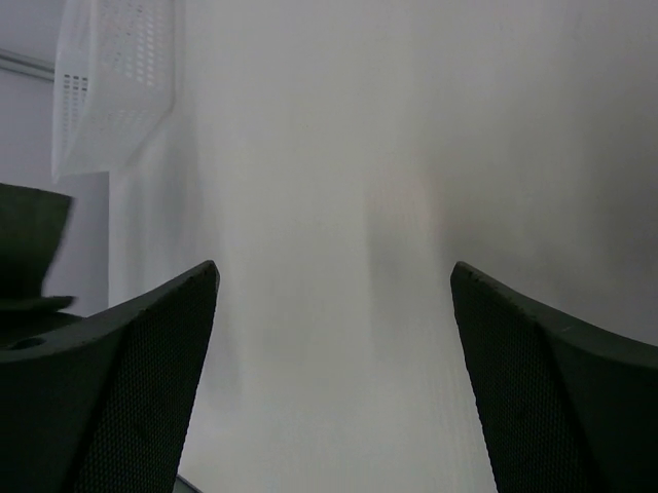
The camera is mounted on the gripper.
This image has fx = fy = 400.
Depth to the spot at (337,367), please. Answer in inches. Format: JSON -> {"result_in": 10.7}
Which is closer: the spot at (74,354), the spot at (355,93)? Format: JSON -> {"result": "spot at (74,354)"}
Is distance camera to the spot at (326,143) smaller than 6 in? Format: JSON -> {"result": false}
